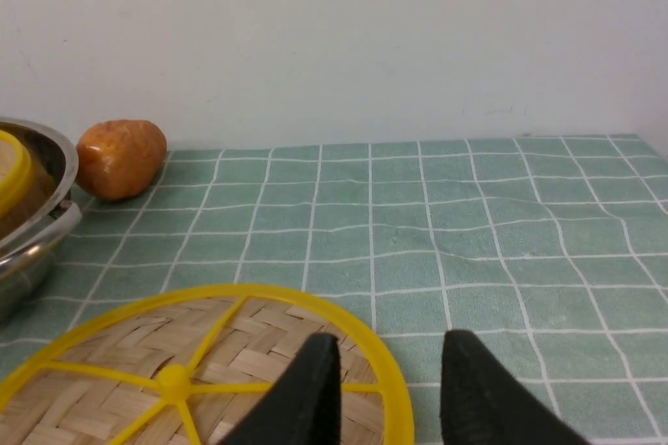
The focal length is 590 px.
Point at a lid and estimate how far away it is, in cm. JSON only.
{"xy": [158, 374], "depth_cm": 28.8}
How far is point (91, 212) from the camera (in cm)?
48.9
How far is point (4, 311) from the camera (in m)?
0.36
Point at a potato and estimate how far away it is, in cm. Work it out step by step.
Pixel: (121, 147)
Endpoints: (121, 199), (122, 120)
Apparent size = √((122 − 121)² + (199 − 120)²) = 79 px
True size ≈ 6.7 cm
Distance = focal length × true size / apparent size = 590 × 6.7 / 79 = 50.0 cm
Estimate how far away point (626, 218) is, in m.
0.45
